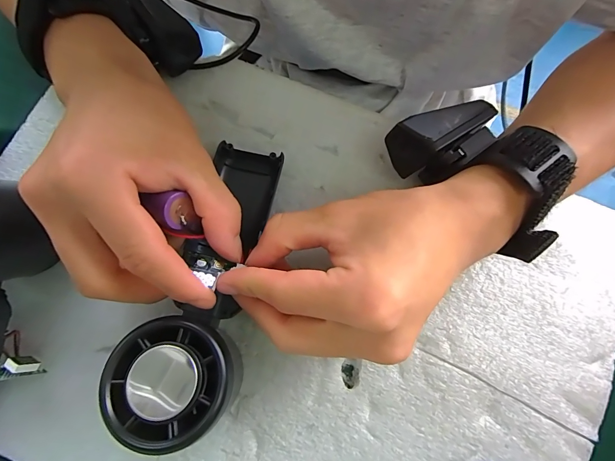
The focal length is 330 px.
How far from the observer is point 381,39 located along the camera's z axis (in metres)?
0.26

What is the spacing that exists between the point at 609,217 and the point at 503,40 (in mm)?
145

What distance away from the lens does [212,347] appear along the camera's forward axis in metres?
0.15

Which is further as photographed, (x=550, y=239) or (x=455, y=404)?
(x=455, y=404)

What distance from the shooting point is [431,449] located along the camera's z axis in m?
0.19

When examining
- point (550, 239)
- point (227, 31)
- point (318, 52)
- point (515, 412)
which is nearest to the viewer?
point (550, 239)

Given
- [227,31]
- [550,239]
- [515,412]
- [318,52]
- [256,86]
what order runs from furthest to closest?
[227,31], [318,52], [256,86], [515,412], [550,239]

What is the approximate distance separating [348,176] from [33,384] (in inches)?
8.88

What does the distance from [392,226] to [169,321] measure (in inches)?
4.37

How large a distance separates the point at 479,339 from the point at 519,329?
0.03 metres

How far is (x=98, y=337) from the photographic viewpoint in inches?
7.92

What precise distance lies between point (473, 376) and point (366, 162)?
146 millimetres

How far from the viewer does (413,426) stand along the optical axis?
19.0cm

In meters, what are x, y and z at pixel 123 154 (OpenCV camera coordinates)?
(-0.075, -0.031, 0.135)

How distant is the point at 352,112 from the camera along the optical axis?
0.23 m

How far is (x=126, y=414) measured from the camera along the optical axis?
14.3 centimetres

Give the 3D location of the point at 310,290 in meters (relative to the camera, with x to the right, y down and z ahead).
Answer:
(0.001, 0.024, 0.134)

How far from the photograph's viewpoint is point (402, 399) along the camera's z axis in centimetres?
19.3

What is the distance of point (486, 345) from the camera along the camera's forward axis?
199 millimetres

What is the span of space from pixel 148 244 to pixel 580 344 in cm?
24.2

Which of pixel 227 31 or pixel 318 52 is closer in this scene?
pixel 318 52

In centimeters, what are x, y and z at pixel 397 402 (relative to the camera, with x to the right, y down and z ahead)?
(5.2, 9.9, 19.3)

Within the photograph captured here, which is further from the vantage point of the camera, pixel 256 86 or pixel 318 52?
pixel 318 52
